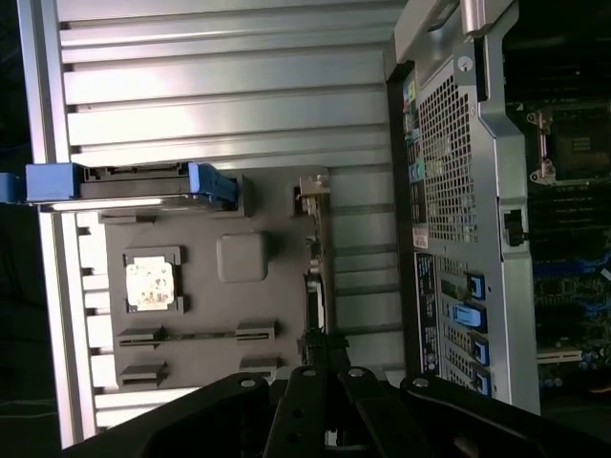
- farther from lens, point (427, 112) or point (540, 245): Point (540, 245)
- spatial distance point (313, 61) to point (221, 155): 12.9 cm
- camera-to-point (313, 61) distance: 36.6 cm
